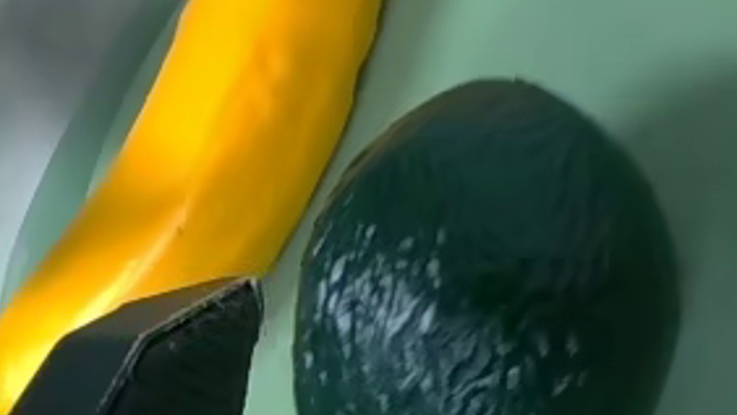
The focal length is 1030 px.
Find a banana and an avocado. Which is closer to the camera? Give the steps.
Banana: at (205, 197), depth ≈ 20.0 cm
Avocado: at (490, 275), depth ≈ 13.9 cm
Compare the depths: 13.9 < 20.0
Closer: avocado
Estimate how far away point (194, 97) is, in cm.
20.4
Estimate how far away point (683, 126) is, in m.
0.18
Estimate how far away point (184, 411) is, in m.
0.08
